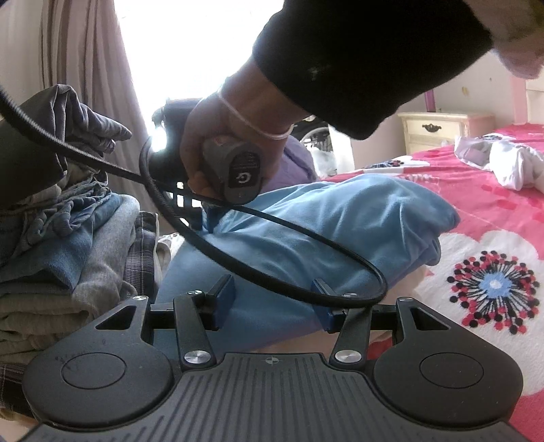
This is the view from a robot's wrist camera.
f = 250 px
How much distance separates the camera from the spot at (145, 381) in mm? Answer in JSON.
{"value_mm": 48}
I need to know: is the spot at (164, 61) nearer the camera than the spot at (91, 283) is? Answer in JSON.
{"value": false}
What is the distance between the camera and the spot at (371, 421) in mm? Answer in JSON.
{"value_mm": 39}
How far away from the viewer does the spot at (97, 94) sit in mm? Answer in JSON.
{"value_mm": 959}
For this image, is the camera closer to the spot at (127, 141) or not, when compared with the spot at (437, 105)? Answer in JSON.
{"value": true}
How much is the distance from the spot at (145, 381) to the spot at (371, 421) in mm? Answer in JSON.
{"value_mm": 53}
